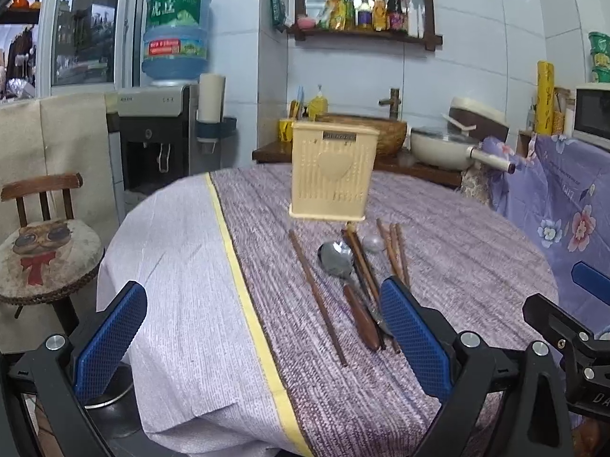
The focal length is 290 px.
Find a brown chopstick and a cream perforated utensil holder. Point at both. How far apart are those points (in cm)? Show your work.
Brown chopstick: pixel (291, 233), depth ~ 42.4 cm
Cream perforated utensil holder: pixel (333, 157), depth ~ 44.1 cm
Offset across the image ~ 13.6 cm
Depth offset = 44.1 - 42.4 = 1.7 cm
Distance = sqrt(offset across the image**2 + depth offset**2) = sqrt(13.6**2 + 1.7**2) = 13.7 cm
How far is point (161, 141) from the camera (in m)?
0.963
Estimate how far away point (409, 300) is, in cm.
8.7
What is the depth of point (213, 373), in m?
0.190
